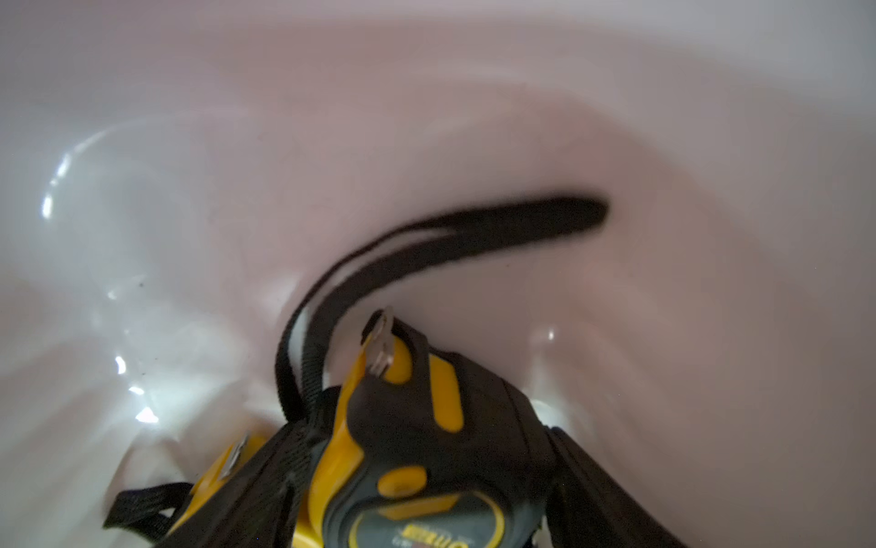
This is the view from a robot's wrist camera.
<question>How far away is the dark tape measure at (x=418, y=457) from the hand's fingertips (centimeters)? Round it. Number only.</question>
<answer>3</answer>
